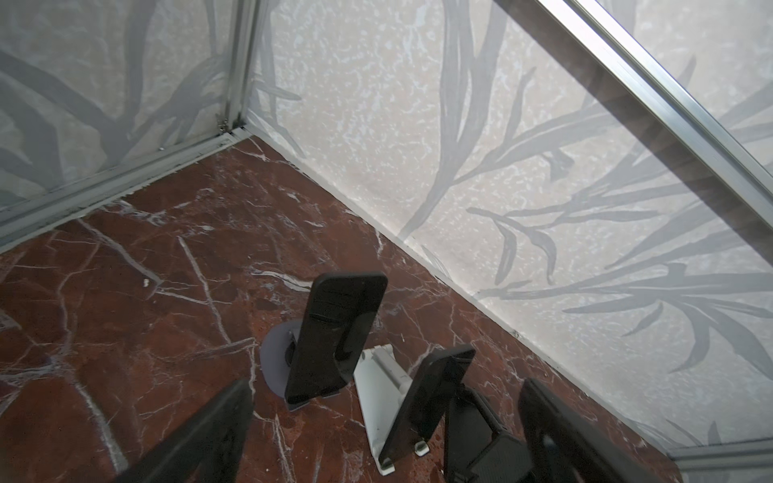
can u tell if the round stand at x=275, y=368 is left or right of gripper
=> left
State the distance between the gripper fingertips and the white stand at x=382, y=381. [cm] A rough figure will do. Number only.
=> 26
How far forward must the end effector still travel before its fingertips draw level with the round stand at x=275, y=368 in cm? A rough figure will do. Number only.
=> 15
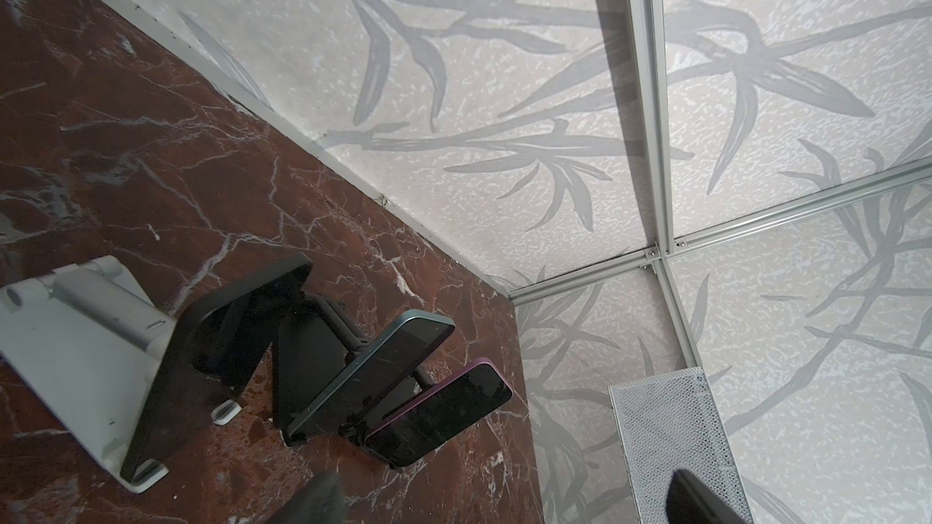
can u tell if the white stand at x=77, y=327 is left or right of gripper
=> left
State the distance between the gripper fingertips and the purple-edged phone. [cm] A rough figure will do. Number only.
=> 30
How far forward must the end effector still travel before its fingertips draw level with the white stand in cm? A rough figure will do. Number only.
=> 11
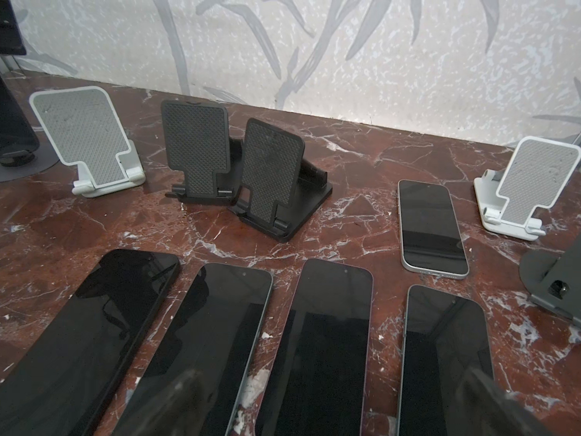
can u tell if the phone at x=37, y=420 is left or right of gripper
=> left
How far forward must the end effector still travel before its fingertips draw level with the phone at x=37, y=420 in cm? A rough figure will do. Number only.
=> 4
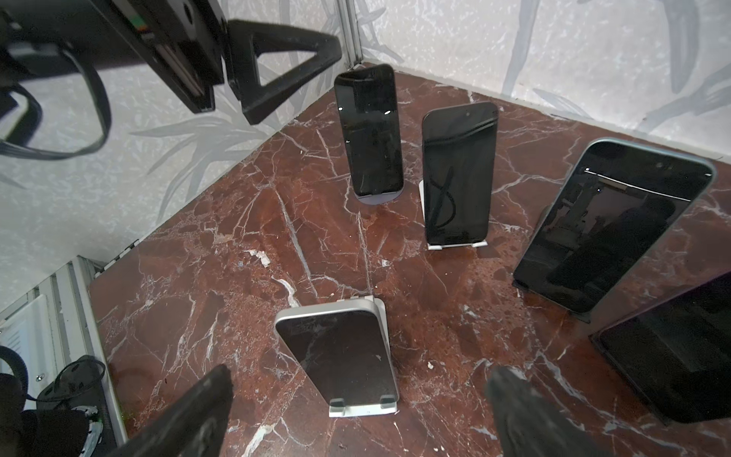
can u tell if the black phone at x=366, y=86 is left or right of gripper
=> right
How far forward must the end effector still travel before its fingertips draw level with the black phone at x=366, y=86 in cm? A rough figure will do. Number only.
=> 28
